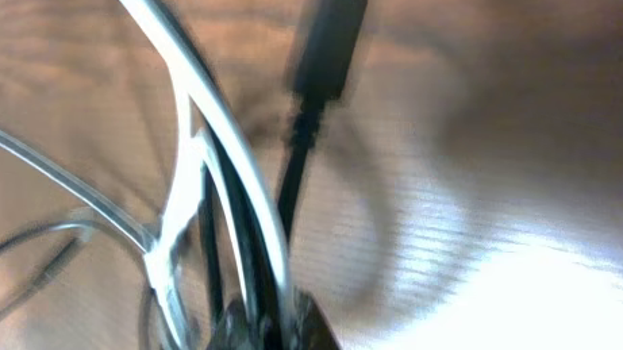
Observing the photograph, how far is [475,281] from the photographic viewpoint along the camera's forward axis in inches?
5.01

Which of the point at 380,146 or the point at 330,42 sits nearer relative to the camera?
the point at 330,42

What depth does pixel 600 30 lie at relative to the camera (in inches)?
4.05

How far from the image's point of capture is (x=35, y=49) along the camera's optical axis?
26.2 centimetres

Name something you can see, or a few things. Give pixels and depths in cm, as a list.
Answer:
- black plug [326, 33]: 11.4 cm

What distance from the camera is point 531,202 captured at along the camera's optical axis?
11.6cm

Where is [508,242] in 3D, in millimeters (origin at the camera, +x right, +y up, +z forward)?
(51, -18, 121)

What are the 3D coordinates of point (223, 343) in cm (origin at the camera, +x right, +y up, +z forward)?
(-1.5, -2.9, 7.4)

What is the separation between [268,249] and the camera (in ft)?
0.304

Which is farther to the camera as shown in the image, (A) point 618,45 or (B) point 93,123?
(B) point 93,123

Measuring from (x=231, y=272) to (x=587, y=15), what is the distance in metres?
0.147

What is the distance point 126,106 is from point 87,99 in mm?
41

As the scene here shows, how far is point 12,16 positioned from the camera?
27.4cm

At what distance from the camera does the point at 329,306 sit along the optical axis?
6.25 inches

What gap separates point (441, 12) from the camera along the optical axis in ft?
0.396

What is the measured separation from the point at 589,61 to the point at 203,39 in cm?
12.9

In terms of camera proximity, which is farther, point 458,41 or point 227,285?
point 227,285
